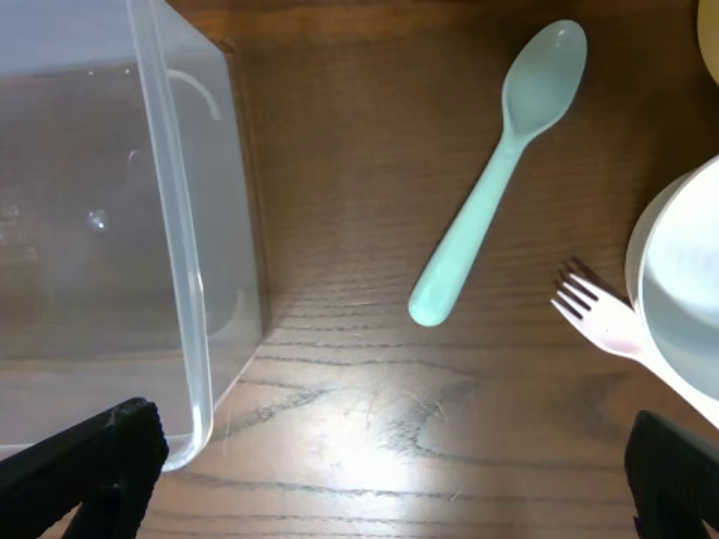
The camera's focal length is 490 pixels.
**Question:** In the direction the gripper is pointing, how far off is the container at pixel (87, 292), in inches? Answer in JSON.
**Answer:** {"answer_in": 6.7}

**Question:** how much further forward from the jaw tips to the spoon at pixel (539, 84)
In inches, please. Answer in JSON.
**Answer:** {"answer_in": 6.8}

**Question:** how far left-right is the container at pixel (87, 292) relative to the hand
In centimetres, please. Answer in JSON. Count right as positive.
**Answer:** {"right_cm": -17.2}

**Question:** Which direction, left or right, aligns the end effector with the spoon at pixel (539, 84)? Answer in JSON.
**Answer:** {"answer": "right"}

